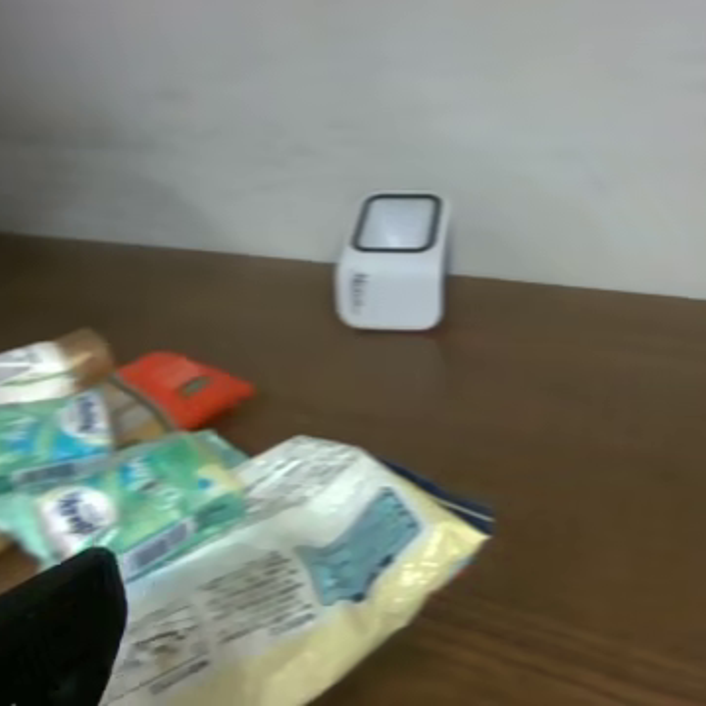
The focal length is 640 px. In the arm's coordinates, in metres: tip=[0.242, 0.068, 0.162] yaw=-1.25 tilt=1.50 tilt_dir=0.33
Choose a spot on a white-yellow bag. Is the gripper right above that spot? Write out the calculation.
White-yellow bag: at (265, 614)
Going straight down, the gripper lands: below the picture
Gap right in the picture: about -0.074 m
Gap up in the picture: about 0.108 m
Picture right, in the arm's axes = (cos(yaw), sin(yaw)) = (cos(-1.25), sin(-1.25)) = (0.315, -0.949)
Picture up, in the arm's axes = (-sin(yaw), cos(yaw)) = (0.949, 0.315)
Move = gap right * picture right + gap up * picture up = -0.074 * (0.315, -0.949) + 0.108 * (0.949, 0.315) = (0.079, 0.104) m
Target = tip + move = (0.242, 0.068) + (0.079, 0.104) = (0.321, 0.172) m
Distance to move = sqrt(0.079^2 + 0.104^2) = 0.131 m
Lined up (within 0.02 m)? 0.131 >= 0.02, so no
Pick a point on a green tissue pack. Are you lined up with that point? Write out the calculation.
Green tissue pack: at (159, 501)
Going straight down, the gripper lands: below the picture
Gap right in the picture: about -0.124 m
Gap up in the picture: about 0.143 m
Picture right, in the arm's axes = (cos(yaw), sin(yaw)) = (cos(-1.25), sin(-1.25)) = (0.315, -0.949)
Picture up, in the arm's axes = (-sin(yaw), cos(yaw)) = (0.949, 0.315)
Move = gap right * picture right + gap up * picture up = -0.124 * (0.315, -0.949) + 0.143 * (0.949, 0.315) = (0.097, 0.163) m
Target = tip + move = (0.242, 0.068) + (0.097, 0.163) = (0.339, 0.231) m
Distance to move = sqrt(0.097^2 + 0.163^2) = 0.190 m
Lined up (within 0.02 m)? 0.190 >= 0.02, so no
